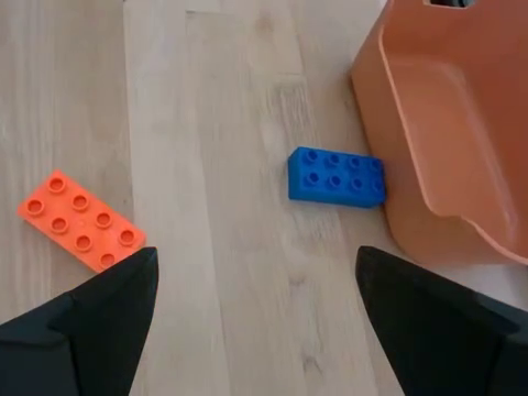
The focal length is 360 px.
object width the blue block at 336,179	35 mm
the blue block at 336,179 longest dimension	66 mm
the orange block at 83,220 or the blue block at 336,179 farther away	the blue block
